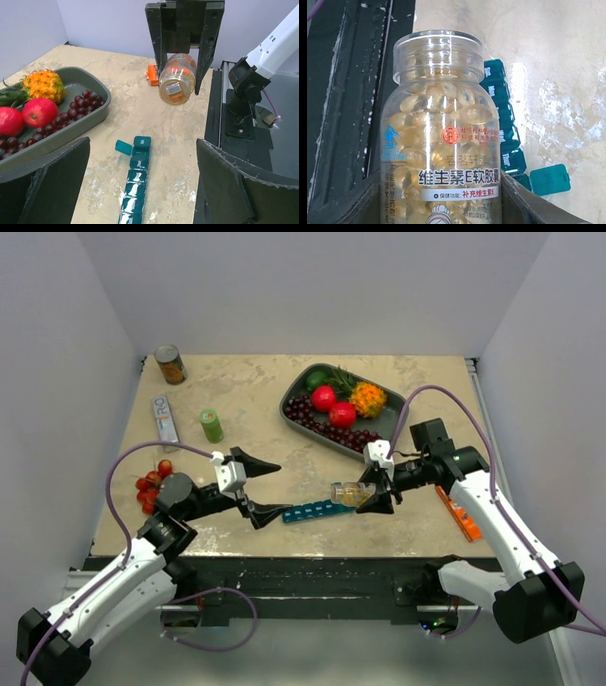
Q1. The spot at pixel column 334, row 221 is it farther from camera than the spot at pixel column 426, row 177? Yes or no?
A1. no

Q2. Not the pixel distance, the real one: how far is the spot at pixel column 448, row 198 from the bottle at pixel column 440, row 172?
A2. 0.009 metres

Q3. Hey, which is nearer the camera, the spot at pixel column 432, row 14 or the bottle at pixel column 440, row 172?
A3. the bottle at pixel column 440, row 172

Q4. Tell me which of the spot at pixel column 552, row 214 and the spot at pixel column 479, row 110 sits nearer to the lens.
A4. the spot at pixel column 552, row 214

